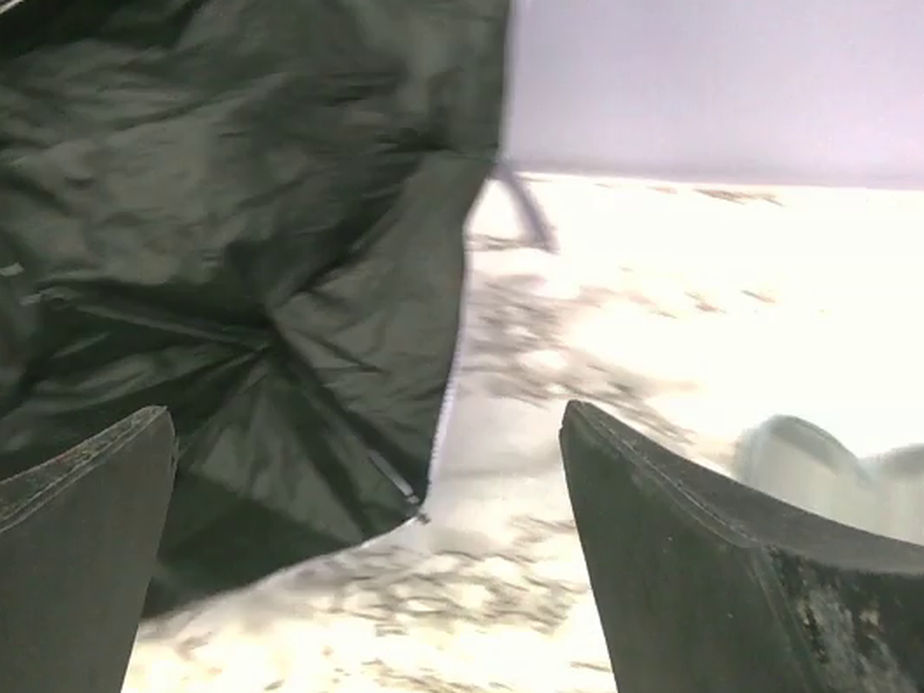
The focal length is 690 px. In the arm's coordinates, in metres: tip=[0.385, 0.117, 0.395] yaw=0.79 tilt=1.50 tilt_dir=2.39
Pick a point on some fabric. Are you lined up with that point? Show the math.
Fabric: at (163, 156)
Going straight down, the gripper lands at: (608, 677)
Error right in the image ≈ -0.143 m
Error up in the image ≈ 0.205 m
Image right, in the arm's axes = (cos(yaw), sin(yaw)) = (cos(0.79), sin(0.79)) = (0.704, 0.710)
Image up, in the arm's axes = (-sin(yaw), cos(yaw)) = (-0.710, 0.704)
Move = error right × image right + error up × image up = -0.143 × (0.704, 0.710) + 0.205 × (-0.710, 0.704) = (-0.246, 0.043) m
New position = tip + move = (0.385, 0.117) + (-0.246, 0.043) = (0.139, 0.160) m
Length of the move = √((-0.246)² + 0.043²) = 0.250 m
Lined up (within 0.02 m)? 0.250 ≥ 0.02, so no
